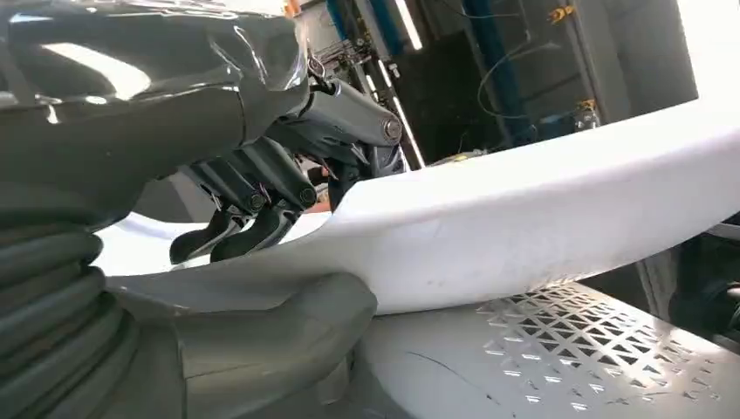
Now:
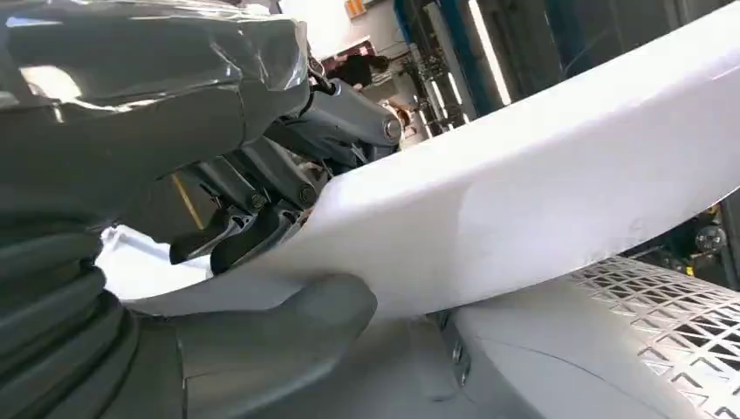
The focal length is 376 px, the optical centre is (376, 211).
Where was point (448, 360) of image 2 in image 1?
[345, 368]
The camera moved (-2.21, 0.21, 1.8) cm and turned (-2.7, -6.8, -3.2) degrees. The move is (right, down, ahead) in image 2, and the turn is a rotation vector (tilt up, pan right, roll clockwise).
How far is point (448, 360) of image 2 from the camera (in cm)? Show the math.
Same point in image 1: (345, 368)
Lens distortion: small
With the camera's turn undone = (345, 368) rotated by (2.7, 6.8, 3.2) degrees = (382, 346)
Disparity in x = 382 - 448 = -66 px
Pixels from centre = 382 - 376 = 6 px
Depth = (focal length * move right - pixels from centre * move ahead) / disparity = (376 * (-2.21) - 6 * 1.8) / (-66) = (-830.96 - 10.8) / (-66) = -841.76 / (-66) = 12.8 cm
